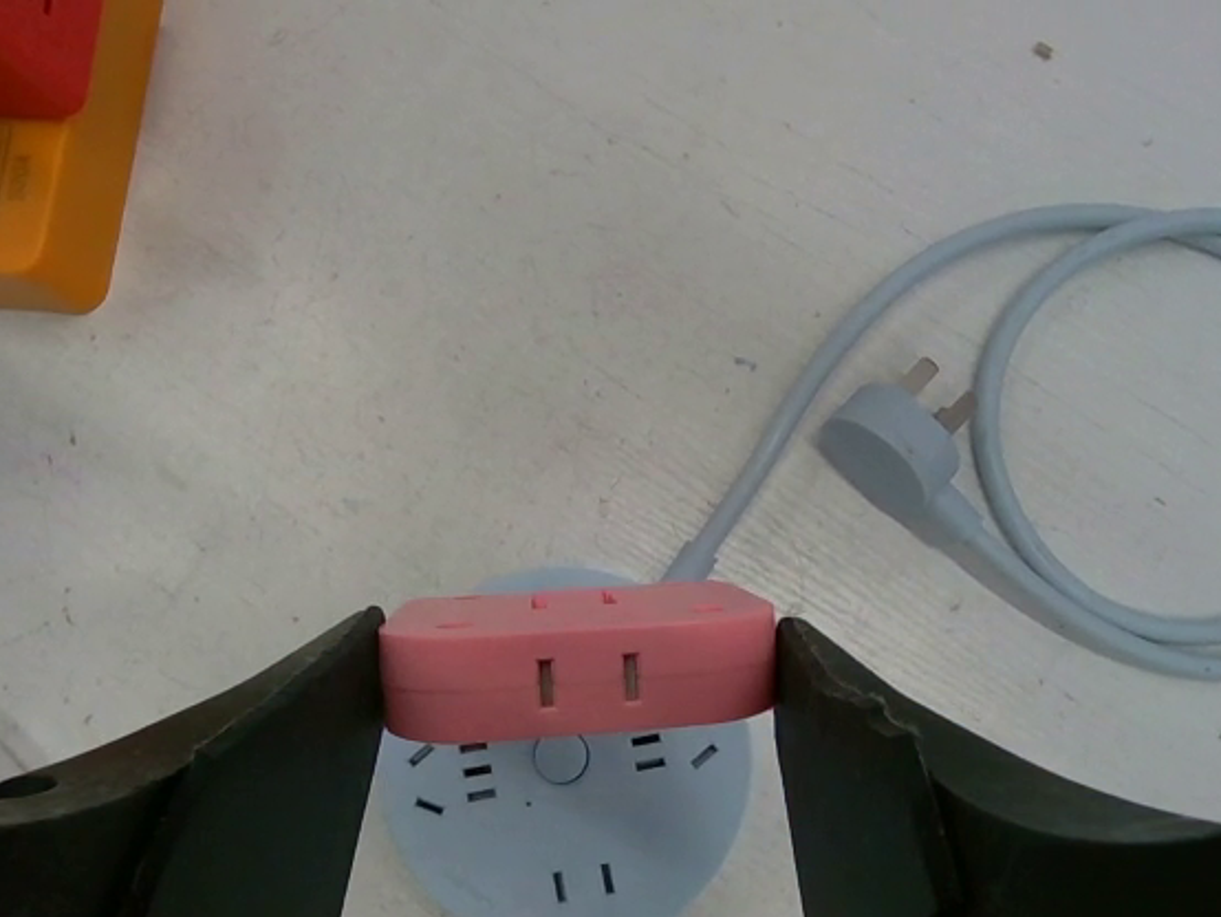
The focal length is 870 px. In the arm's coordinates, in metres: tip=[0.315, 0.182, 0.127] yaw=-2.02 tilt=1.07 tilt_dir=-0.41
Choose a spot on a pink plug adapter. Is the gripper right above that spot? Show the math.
Pink plug adapter: pixel (576, 657)
Where the gripper would land: (581, 637)
Offset right in the picture ~ 0.002 m
Offset up in the picture ~ -0.004 m
Picture right, in the arm's axes = (cos(yaw), sin(yaw)) = (cos(-2.02), sin(-2.02)) = (-0.434, -0.901)
Picture up, in the arm's axes = (-sin(yaw), cos(yaw)) = (0.901, -0.434)
Move = offset right * picture right + offset up * picture up = 0.002 * (-0.434, -0.901) + (-0.004) * (0.901, -0.434) = (-0.004, 0.000) m
Target = tip + move = (0.315, 0.182) + (-0.004, 0.000) = (0.311, 0.182) m
Distance to move = sqrt((-0.004)**2 + 0.000**2) = 0.004 m
Lined up (within 0.02 m)? 0.004 < 0.02, so yes
